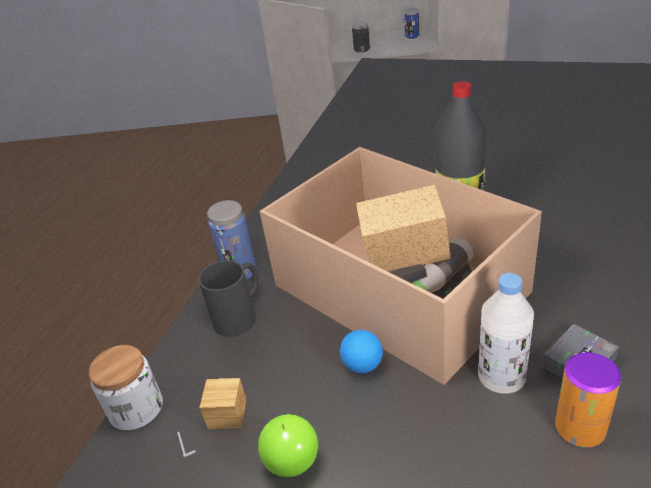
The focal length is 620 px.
The real-world distance between the ball near (361, 351) and the block near (223, 404) is approximately 0.217 m.
The depth at the spot at pixel (466, 52) is 2.473 m.
Seen from the camera, the block near (223, 404) lies at a depth of 0.898 m.
Of the spot at pixel (538, 169) and the mug near (232, 300), the one farther from the camera is the spot at pixel (538, 169).
The distance between the lens and the spot at pixel (610, 456) is 0.820 m.
